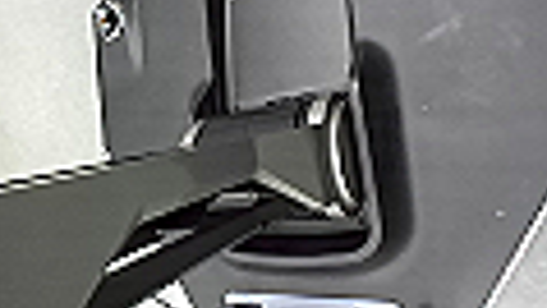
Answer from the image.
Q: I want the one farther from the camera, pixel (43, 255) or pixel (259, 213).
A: pixel (259, 213)
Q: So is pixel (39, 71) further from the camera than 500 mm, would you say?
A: Yes.
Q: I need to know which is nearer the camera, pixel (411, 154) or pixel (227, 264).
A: pixel (411, 154)
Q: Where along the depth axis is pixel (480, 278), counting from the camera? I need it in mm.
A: 380
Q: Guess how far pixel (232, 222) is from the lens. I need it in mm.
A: 294
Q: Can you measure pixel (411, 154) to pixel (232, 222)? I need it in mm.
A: 200
